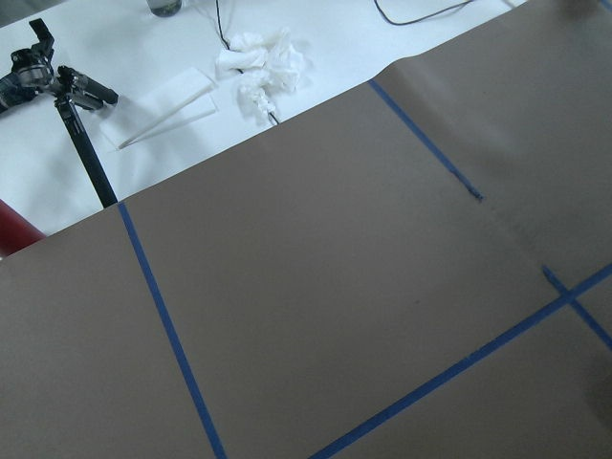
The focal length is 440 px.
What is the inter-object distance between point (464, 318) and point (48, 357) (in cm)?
46.4

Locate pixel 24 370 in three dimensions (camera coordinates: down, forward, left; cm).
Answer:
(15.5, 49.4, 31.5)

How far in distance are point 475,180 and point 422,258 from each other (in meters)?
0.134

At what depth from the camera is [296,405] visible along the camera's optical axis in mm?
455

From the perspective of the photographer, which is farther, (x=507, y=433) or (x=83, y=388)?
(x=83, y=388)

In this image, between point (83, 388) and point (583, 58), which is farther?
point (583, 58)

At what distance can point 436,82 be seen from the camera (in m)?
0.649

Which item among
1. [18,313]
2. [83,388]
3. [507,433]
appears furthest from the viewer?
[18,313]

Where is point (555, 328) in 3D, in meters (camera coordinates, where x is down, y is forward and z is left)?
(0.102, 0.470, -0.263)

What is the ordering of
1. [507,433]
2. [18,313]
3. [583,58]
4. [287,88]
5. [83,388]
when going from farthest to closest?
[287,88]
[583,58]
[18,313]
[83,388]
[507,433]

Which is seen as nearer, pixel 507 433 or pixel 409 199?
pixel 507 433

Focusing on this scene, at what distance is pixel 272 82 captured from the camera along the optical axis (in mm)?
812

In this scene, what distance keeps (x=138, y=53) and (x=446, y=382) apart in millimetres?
819

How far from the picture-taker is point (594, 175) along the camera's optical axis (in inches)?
21.84

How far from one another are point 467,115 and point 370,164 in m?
0.158

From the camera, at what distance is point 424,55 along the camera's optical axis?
674mm

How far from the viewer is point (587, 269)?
499mm

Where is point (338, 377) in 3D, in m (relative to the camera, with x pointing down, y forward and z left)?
(0.152, 0.465, -0.033)

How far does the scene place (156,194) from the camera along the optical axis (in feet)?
1.951

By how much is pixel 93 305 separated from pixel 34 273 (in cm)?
9.6

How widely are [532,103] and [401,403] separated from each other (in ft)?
1.464

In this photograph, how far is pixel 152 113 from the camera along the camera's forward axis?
0.802m

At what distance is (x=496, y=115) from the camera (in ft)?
2.008
